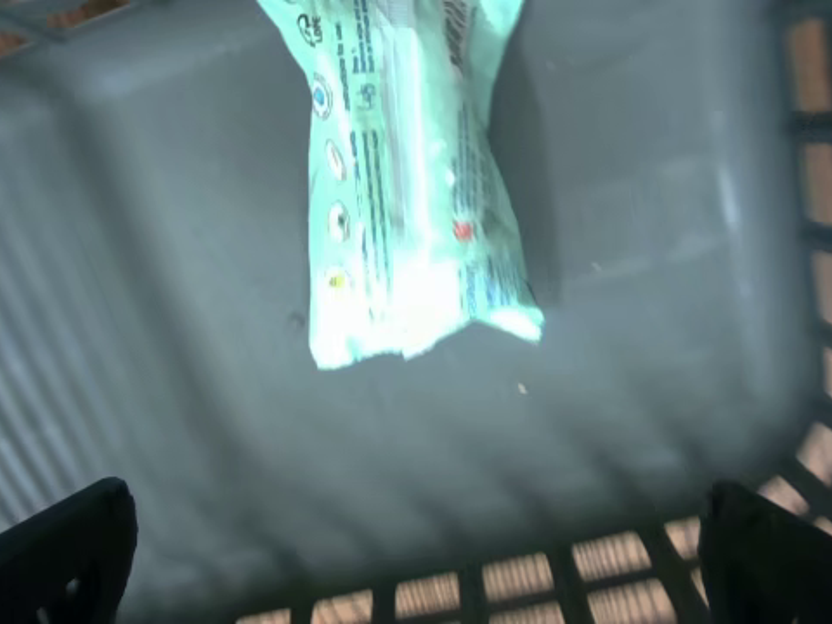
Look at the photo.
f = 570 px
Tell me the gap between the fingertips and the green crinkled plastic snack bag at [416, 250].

0.092 meters

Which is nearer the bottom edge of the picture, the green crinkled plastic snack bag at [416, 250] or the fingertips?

the fingertips

